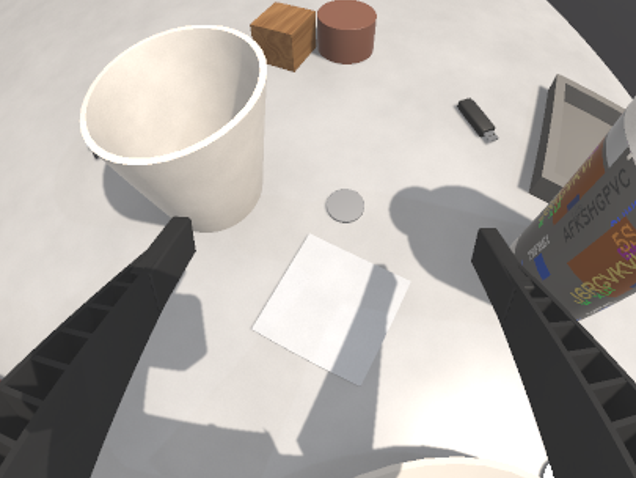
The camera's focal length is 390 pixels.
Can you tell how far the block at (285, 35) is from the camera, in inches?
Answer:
8.9 in
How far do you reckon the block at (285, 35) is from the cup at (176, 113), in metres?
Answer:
0.091 m
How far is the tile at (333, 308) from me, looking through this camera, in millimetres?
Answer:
182 mm
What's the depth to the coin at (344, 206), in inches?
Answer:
8.1 in
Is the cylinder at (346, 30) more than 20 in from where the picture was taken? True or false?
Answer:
false
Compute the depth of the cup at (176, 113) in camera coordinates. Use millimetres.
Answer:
195 mm
